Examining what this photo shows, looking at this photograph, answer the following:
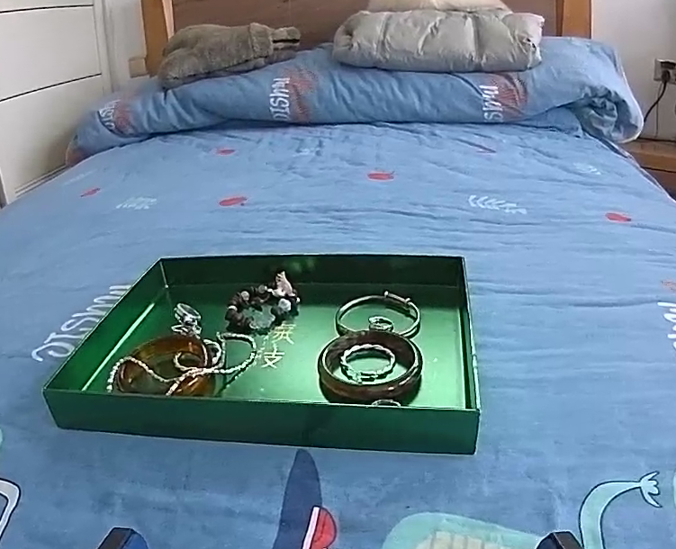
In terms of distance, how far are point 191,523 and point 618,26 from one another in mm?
1994

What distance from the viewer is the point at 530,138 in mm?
1259

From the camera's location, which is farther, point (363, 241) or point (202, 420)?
point (363, 241)

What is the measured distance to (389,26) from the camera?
134.9 cm

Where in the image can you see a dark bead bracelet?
(261, 307)

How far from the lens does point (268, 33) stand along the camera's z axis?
4.819 ft

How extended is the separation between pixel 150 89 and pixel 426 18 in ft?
2.609

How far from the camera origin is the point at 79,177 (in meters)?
1.200

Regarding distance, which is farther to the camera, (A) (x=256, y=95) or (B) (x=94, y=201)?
(A) (x=256, y=95)

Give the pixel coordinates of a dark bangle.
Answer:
(369, 365)

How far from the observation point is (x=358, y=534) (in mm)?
266

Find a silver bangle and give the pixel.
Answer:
[377,314]

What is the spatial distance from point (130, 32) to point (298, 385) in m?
2.034

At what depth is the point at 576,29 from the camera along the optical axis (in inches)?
63.34

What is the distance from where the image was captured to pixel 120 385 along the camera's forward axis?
380mm

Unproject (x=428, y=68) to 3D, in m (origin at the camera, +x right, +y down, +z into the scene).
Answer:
(0.229, -0.541, 1.362)

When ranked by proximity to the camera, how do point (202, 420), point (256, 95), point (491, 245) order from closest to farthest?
point (202, 420) < point (491, 245) < point (256, 95)

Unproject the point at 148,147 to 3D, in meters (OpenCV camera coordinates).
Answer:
(-0.505, -0.359, 1.417)

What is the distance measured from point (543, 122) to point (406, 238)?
3.014ft

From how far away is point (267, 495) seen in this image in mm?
291
